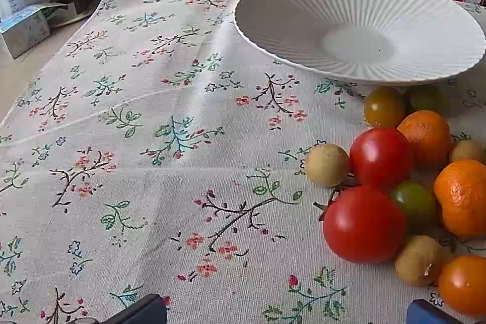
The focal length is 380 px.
> To pick up the red tomato at pixel (363, 224), how wide is it across? Use centimetres. Reply in plain English.
Close to 4.1 cm.
> To pick up the small tan fruit at pixel (324, 166), how wide is it across? Use centimetres. Reply in plain English.
Close to 2.5 cm.
> In three-dimensional space, how far apart are the red tomato at pixel (363, 224) and the white ribbed plate at pixel (357, 26)? Use centimetres. Reply in plain English.
Somewhere around 23.6 cm.
